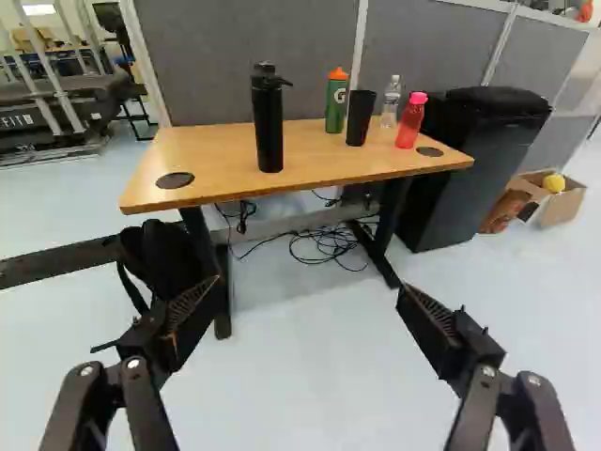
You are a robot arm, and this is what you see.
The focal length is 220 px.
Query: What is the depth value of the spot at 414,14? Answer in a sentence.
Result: Relative to the camera, the spot at 414,14 sits at a depth of 97.1 centimeters.
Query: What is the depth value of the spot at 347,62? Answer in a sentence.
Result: Relative to the camera, the spot at 347,62 sits at a depth of 101.3 centimeters.
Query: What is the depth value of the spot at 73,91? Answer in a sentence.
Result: Relative to the camera, the spot at 73,91 sits at a depth of 204.2 centimeters.
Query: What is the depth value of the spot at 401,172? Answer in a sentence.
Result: Relative to the camera, the spot at 401,172 sits at a depth of 69.2 centimeters.
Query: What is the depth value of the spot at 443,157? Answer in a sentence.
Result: Relative to the camera, the spot at 443,157 sits at a depth of 77.3 centimeters.
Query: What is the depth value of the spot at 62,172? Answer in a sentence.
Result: Relative to the camera, the spot at 62,172 sits at a depth of 211.1 centimeters.
